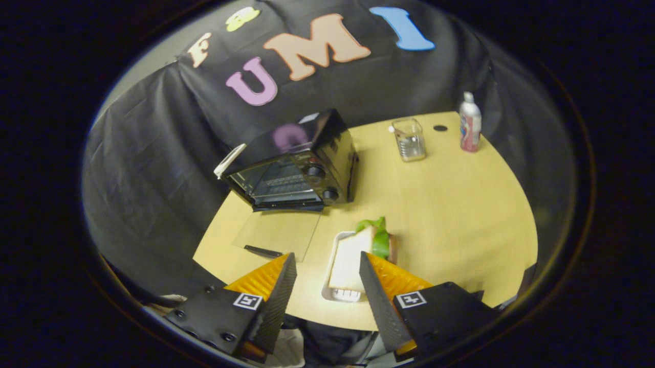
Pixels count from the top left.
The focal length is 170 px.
> What distance separates the small white tray at (337, 294) from the camera (cm)? Number only.
24.2
> What's the distance to the small dark disc at (440, 128) from the camera position (cm)? Number only.
46.7
> Need depth of the point at (379, 261) from the camera. Report lengths in cm. Number only.
12.2
> Tell me how far it is between the small white tray at (337, 294) and the point at (398, 173). Report lengths in cm. Number only.
35.6
